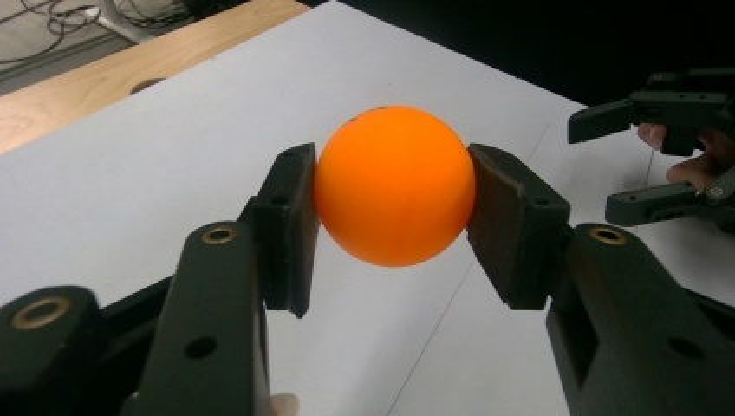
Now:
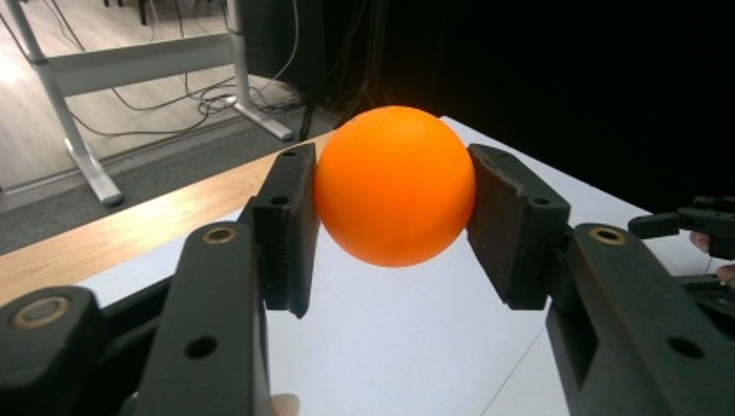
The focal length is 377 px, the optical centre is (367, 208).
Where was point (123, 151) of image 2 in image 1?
out of view
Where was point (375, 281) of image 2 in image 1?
hidden
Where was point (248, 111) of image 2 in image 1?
[119, 27]
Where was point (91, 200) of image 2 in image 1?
out of view
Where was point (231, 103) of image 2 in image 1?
[93, 16]
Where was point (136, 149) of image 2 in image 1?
out of view
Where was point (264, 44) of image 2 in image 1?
out of view
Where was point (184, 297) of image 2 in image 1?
on the gripper
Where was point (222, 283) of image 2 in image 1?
on the gripper
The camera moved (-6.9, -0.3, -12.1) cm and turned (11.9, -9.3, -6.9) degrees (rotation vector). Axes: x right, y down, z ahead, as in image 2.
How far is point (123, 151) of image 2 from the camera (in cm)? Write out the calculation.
Match in image 1: out of view, so can't triangulate
Estimated depth ≈ 164.5 cm
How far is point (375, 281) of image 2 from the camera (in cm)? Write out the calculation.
Match in image 1: hidden, so can't triangulate
Estimated depth ≈ 34.9 cm
